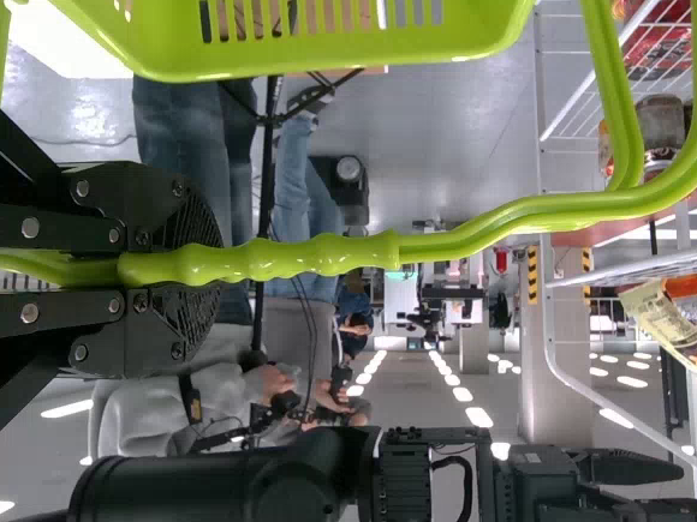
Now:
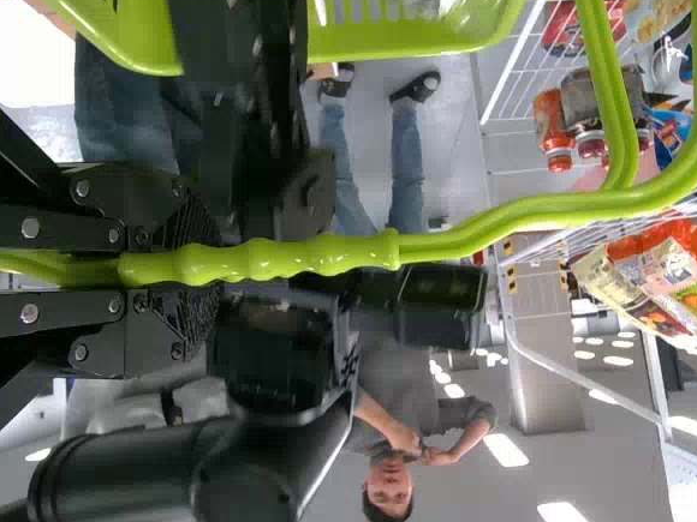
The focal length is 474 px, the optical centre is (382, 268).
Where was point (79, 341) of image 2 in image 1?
on the gripper
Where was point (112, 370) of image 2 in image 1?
on the gripper
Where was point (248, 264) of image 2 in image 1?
moved
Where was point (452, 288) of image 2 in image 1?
moved
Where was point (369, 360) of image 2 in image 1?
hidden
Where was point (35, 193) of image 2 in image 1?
on the gripper
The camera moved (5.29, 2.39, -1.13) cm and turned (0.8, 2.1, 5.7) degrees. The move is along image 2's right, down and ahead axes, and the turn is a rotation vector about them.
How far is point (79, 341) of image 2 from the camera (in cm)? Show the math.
Match in image 1: it moves with the camera, so can't triangulate
Depth ~ 13.0 cm
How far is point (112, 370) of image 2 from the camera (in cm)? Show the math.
Match in image 1: it moves with the camera, so can't triangulate
Depth ~ 13.9 cm
